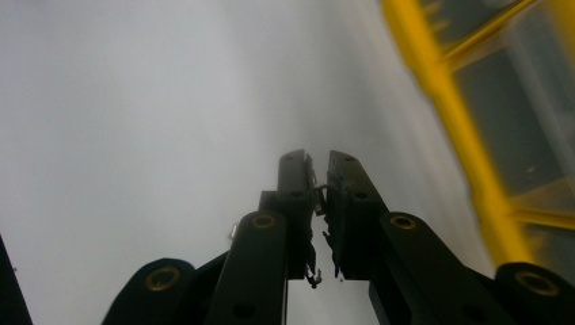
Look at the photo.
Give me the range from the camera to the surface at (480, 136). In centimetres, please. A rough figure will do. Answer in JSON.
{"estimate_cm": 21}
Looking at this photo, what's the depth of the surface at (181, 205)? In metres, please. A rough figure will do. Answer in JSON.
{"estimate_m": 0.22}
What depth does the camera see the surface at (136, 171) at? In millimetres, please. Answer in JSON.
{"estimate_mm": 221}
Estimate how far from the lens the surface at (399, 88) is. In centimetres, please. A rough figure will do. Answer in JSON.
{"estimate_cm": 24}
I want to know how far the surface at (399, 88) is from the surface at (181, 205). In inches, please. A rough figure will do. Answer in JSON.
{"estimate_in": 8}
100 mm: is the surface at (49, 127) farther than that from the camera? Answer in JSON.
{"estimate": true}
